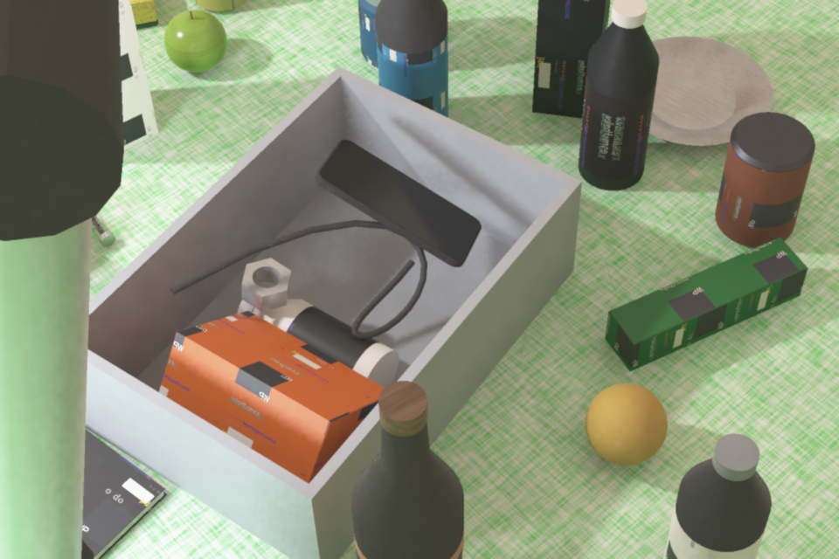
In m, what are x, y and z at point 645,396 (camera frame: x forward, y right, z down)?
(1.188, 0.182, 0.094)

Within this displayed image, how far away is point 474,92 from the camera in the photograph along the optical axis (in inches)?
59.41

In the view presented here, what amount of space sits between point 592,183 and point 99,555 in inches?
22.76

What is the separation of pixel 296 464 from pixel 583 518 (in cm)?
23.8

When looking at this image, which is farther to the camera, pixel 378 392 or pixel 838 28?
pixel 838 28

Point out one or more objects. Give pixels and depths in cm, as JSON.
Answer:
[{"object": "phone", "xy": [398, 203], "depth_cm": 127.8}, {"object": "bottle", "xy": [721, 505], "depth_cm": 101.5}]

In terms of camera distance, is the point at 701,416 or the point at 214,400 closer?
the point at 214,400

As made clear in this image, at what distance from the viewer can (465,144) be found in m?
1.310

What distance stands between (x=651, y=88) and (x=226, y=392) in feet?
1.562

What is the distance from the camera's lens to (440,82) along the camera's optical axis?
1.409 meters

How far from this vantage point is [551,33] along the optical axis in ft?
4.606

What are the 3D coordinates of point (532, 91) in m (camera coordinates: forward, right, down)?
(1.508, 0.115, -0.192)

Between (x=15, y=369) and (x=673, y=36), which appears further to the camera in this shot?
(x=673, y=36)

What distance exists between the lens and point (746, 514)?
1018 millimetres

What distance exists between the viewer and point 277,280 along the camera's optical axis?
1.270 meters

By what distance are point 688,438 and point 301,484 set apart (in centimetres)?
35.1

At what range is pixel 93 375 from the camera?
3.811ft

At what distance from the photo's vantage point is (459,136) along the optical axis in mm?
1308
